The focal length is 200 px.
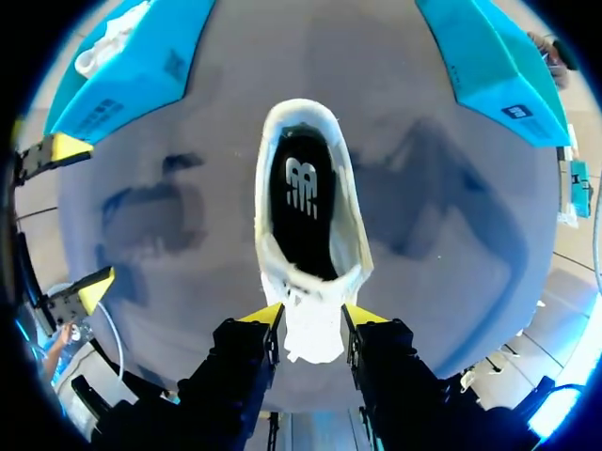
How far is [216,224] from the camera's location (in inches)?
8.88

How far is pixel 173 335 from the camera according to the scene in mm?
260

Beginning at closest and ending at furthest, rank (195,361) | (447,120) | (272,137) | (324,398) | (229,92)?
1. (272,137)
2. (229,92)
3. (447,120)
4. (195,361)
5. (324,398)

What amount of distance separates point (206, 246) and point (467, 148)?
40.8cm

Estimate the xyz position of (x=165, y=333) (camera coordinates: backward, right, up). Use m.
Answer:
(-0.258, -0.283, -0.193)

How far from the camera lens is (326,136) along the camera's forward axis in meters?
0.119

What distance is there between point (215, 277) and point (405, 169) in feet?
0.945

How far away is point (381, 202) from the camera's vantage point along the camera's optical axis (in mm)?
233

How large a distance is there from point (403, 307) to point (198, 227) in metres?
0.315

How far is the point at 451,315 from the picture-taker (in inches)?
11.24

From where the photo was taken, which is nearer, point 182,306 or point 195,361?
point 182,306

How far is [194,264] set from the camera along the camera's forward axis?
0.770 ft

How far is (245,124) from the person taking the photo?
0.663 ft

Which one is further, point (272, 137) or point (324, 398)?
point (324, 398)

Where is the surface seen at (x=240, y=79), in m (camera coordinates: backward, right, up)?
(-0.186, -0.095, 0.196)

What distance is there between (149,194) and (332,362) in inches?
15.55

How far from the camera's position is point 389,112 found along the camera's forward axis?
20.8 cm

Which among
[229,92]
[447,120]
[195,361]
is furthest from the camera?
[195,361]

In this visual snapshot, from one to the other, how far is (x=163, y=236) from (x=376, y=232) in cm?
29.5

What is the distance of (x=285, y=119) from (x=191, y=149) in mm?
173

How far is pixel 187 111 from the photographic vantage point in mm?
189

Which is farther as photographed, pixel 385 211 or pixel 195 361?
pixel 195 361

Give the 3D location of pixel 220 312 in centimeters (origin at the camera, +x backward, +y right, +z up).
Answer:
(-25.2, -13.8, -12.0)
